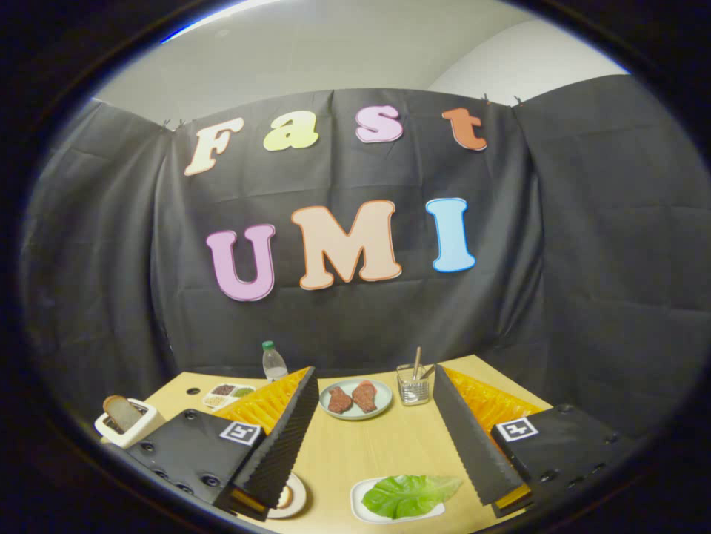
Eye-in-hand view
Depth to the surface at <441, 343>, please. Around 0.853 m.
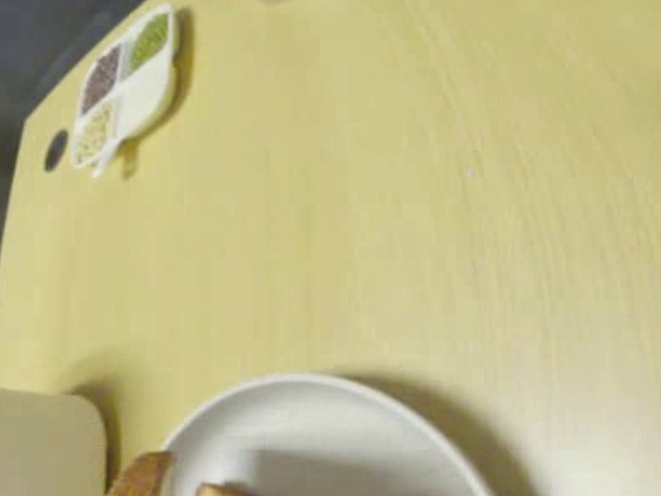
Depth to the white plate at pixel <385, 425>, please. Around 0.196 m.
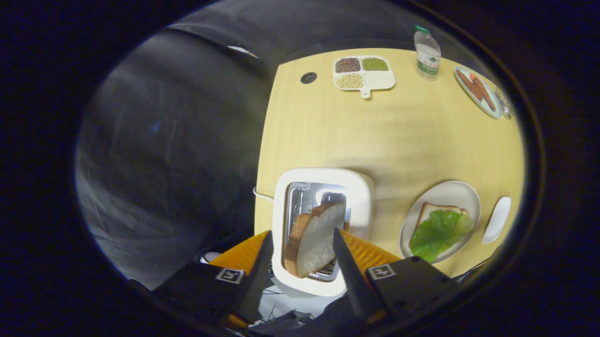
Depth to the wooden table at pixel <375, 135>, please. Around 0.299 m.
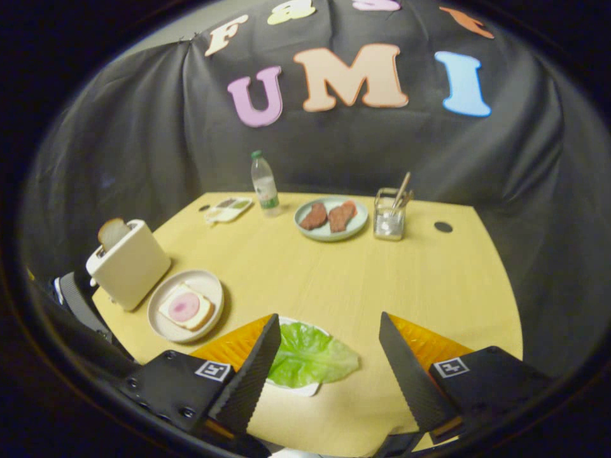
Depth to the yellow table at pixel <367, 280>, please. Around 0.406 m.
